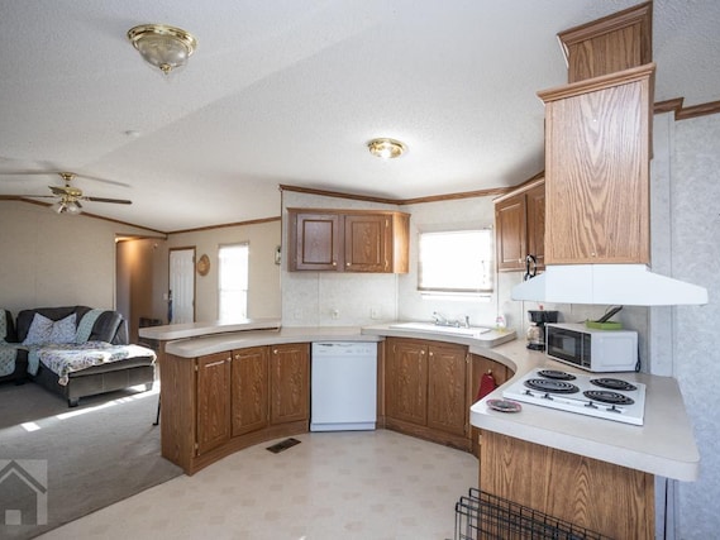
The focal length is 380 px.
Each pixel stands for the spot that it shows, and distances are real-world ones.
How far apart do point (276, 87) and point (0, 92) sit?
1594 mm

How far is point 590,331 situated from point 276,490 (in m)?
2.25

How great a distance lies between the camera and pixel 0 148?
3253mm

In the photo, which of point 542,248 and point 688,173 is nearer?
point 688,173

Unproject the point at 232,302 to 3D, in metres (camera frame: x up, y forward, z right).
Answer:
(-0.58, 6.75, -2.24)

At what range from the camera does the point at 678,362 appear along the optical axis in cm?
208

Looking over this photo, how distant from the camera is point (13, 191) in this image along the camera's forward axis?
5.11 m

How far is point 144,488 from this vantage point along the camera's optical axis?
2.65 metres

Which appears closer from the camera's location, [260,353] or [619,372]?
[619,372]

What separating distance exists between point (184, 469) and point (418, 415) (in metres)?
1.94

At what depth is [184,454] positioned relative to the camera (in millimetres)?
2874

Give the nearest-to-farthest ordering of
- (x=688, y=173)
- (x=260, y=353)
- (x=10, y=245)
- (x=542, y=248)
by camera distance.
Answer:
(x=688, y=173), (x=542, y=248), (x=260, y=353), (x=10, y=245)

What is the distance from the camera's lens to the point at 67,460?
3.07 meters

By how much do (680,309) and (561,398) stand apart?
42.7 inches

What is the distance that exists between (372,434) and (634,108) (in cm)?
315

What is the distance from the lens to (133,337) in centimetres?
849

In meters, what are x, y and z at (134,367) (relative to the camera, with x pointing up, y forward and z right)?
(-1.22, 4.81, -2.81)

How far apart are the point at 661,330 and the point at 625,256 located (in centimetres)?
101

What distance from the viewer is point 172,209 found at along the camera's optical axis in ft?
19.1

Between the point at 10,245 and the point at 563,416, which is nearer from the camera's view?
the point at 563,416

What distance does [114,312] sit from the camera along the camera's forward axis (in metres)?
5.65

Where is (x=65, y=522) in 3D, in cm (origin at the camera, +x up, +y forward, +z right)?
(-150, 229, -175)

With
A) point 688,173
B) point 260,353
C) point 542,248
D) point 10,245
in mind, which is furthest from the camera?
point 10,245
